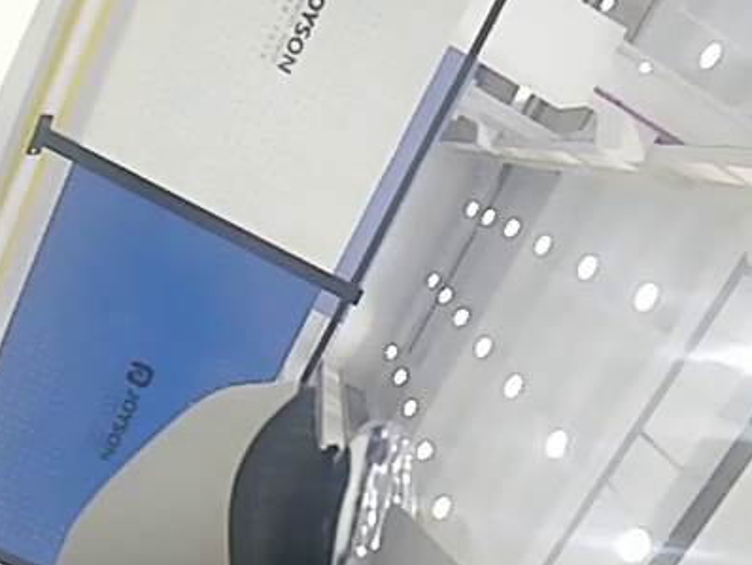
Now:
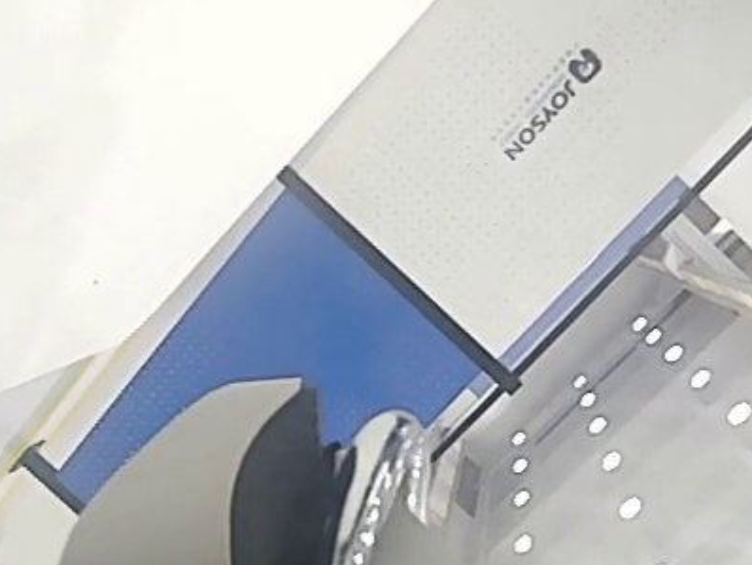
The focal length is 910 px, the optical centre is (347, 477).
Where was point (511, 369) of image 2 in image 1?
[349, 280]
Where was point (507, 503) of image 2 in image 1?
[396, 416]
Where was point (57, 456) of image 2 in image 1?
out of view
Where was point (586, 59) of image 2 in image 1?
out of view
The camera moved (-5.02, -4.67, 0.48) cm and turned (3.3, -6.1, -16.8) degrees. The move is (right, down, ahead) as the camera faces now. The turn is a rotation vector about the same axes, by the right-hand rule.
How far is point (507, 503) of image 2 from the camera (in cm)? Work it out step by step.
Match in image 1: (396, 416)
Lens distortion: small
Corrected for the turn = (396, 416) rotated by (-3.3, 6.1, 16.8) degrees = (501, 499)
Disparity in x = 501 - 507 = -6 px, too small to triangulate
Estimated depth ≈ 902.9 cm
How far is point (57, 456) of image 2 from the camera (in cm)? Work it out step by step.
Match in image 1: out of view, so can't triangulate
Estimated depth ≈ 359.5 cm
